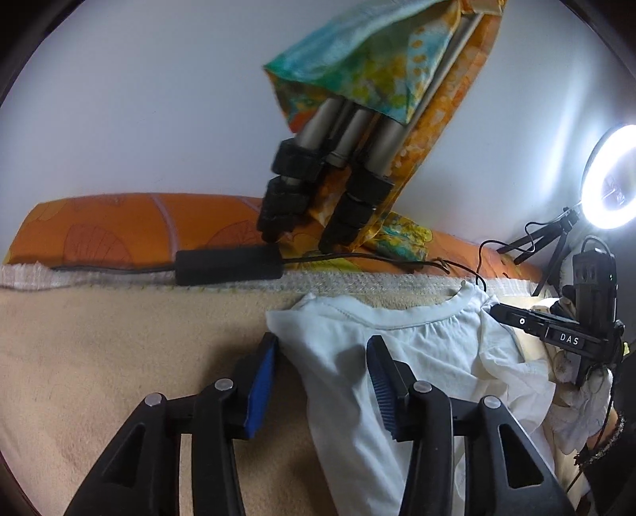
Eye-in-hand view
Q1. How much more remote from the camera is point (132, 297) than point (504, 414)?
A1. Around 0.052 metres.

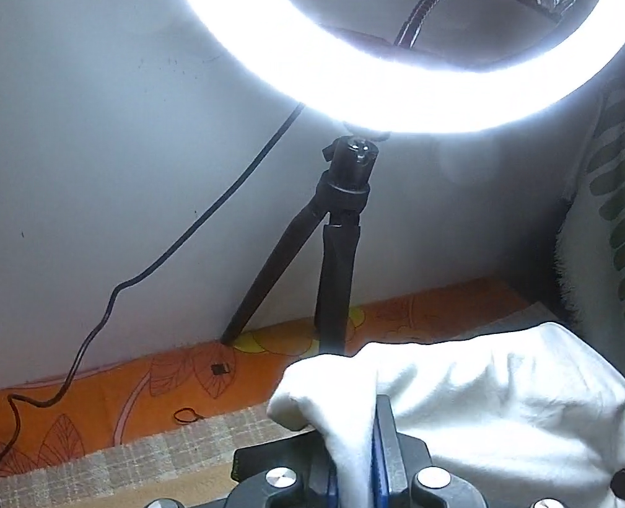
Q2. How much more remote from the camera is point (608, 98) than point (163, 469)?
A2. Around 0.214 metres.

